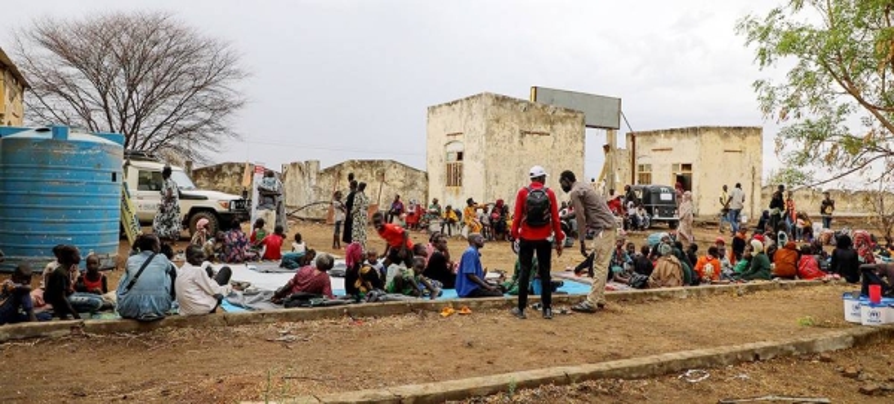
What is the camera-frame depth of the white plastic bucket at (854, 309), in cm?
725.8
